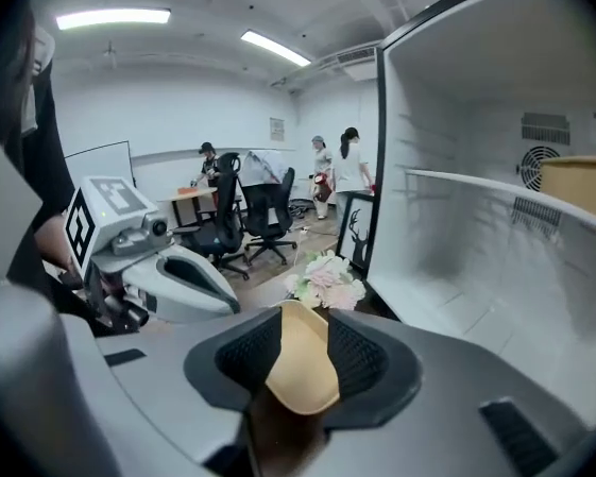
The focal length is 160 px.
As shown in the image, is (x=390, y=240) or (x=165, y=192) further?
(x=165, y=192)

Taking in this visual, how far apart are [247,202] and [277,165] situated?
466 mm

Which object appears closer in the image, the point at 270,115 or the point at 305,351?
the point at 305,351

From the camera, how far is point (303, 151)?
12.864ft

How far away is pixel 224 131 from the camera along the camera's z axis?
2745 mm

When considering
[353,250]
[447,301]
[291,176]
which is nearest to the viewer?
[447,301]

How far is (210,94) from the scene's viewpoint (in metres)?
2.26

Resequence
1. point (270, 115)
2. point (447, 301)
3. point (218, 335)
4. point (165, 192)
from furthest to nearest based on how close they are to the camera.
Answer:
point (270, 115)
point (165, 192)
point (447, 301)
point (218, 335)

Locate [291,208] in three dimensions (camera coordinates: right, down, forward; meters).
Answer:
(-0.143, -0.651, 3.477)

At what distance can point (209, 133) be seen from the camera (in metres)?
2.58

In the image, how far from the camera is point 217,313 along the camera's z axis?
12.1 centimetres

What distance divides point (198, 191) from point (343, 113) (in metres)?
3.34

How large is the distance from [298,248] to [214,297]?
6.551ft

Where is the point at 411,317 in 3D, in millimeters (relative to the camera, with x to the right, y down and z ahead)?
(178, 127, 208)

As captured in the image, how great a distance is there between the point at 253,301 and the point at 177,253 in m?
0.21

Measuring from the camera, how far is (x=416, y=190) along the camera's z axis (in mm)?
232

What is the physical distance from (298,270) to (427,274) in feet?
1.04

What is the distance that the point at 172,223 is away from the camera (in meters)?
2.47

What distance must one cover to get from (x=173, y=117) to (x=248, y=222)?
2.67 m

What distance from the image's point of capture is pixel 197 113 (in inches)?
89.34

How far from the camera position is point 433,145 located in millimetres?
203

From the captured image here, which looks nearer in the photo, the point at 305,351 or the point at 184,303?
the point at 184,303

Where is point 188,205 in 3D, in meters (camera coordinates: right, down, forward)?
(-1.968, -0.570, 2.566)
